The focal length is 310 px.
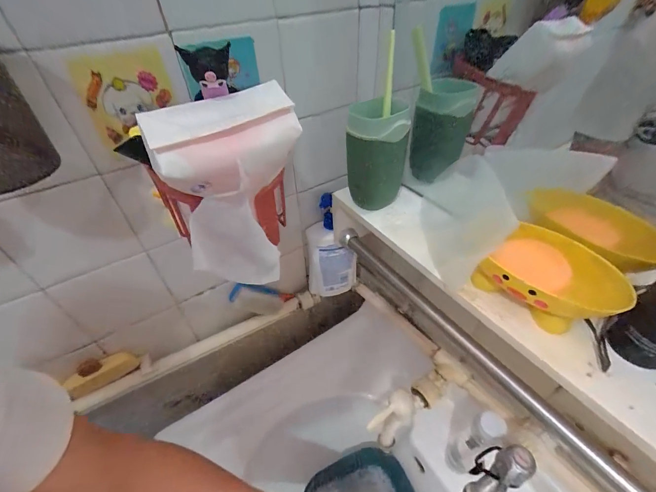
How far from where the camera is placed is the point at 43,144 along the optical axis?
0.237 m

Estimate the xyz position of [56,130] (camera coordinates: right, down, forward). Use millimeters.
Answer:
(-245, -105, 283)

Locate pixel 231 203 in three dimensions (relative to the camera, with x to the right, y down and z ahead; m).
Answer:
(-0.076, -0.033, 0.247)

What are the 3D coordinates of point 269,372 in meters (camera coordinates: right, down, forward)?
(-0.109, 0.233, 0.576)

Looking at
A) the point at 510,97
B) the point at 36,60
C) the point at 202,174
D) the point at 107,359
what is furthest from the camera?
the point at 510,97

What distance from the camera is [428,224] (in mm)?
390

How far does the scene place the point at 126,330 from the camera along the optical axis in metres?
0.424

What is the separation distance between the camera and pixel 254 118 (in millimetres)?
221

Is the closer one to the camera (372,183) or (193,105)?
(193,105)

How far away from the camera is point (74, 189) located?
1.032 feet

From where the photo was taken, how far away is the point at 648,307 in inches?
8.95

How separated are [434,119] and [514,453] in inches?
16.82

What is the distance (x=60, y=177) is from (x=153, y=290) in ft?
0.576

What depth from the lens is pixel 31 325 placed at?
35.2 cm

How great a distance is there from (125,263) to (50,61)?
214 millimetres

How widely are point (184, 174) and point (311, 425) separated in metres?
0.518

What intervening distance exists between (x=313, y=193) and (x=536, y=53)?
1.207 ft

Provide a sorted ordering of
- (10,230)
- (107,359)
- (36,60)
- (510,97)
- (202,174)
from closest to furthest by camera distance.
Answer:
(202,174)
(36,60)
(10,230)
(107,359)
(510,97)

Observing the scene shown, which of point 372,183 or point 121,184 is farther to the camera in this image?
point 372,183

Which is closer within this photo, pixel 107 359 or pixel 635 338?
pixel 635 338

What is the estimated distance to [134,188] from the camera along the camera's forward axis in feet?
1.086

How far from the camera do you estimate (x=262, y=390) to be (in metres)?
0.555

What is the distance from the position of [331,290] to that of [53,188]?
409 mm
